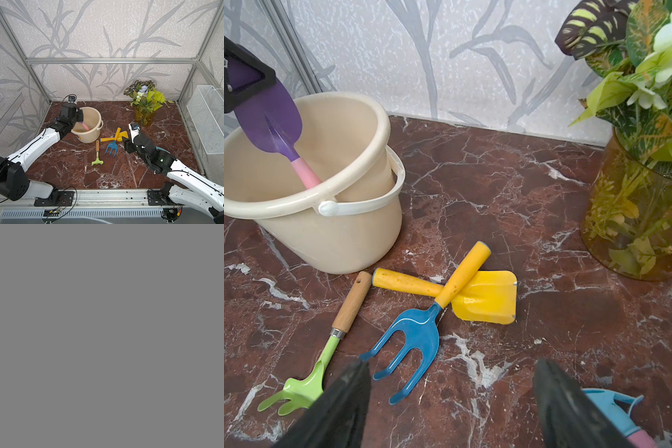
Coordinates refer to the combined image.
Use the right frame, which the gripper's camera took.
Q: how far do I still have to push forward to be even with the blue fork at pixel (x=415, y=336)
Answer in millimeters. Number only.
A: 168
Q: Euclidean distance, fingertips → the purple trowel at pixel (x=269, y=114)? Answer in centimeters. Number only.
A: 34.5
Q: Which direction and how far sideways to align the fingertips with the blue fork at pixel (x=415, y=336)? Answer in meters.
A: left by 0.048
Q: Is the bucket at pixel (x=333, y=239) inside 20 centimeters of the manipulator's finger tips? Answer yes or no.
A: No
